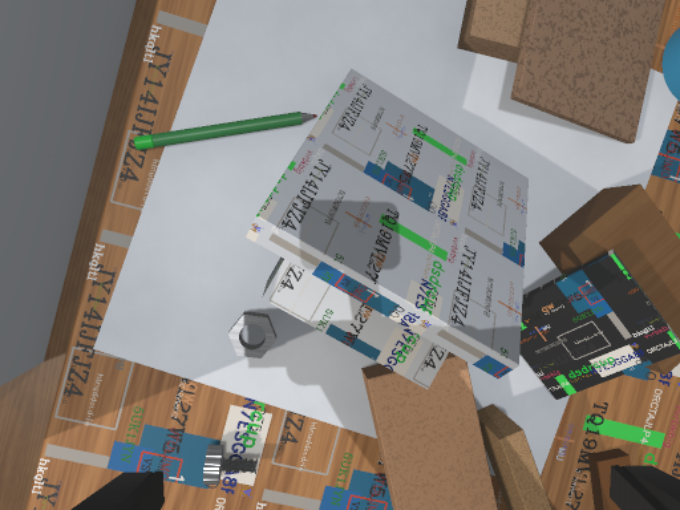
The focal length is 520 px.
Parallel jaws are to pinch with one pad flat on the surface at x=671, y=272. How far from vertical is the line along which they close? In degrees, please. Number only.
0
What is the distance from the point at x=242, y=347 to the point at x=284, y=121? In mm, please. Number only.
176
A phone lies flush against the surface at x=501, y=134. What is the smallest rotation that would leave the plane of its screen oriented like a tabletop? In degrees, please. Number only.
0
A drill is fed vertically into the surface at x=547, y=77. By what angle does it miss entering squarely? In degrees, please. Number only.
18
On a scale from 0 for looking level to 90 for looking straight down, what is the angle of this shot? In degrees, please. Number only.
83
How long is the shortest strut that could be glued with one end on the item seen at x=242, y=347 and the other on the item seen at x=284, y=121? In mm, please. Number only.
136
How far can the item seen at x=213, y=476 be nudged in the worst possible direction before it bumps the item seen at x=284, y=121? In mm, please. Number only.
233
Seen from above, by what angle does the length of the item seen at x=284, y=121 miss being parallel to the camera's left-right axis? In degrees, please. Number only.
10
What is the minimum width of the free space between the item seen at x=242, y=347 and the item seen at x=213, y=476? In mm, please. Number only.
73
